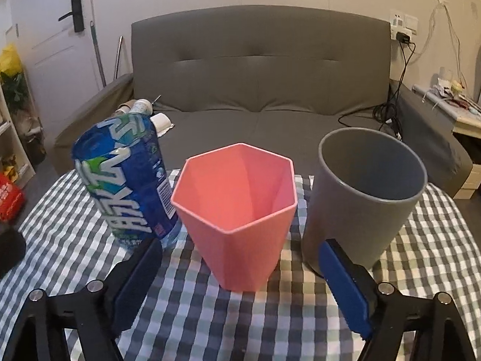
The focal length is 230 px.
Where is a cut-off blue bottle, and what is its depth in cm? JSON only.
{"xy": [128, 187], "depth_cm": 13.7}
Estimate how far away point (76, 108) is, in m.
1.200
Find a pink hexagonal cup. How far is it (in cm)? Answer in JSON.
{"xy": [237, 214], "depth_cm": 16.7}
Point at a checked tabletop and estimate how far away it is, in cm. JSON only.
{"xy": [241, 344], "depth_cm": 12.7}
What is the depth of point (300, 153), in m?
0.680
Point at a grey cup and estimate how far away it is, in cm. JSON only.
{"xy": [364, 199], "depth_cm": 9.8}
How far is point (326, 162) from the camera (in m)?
0.140
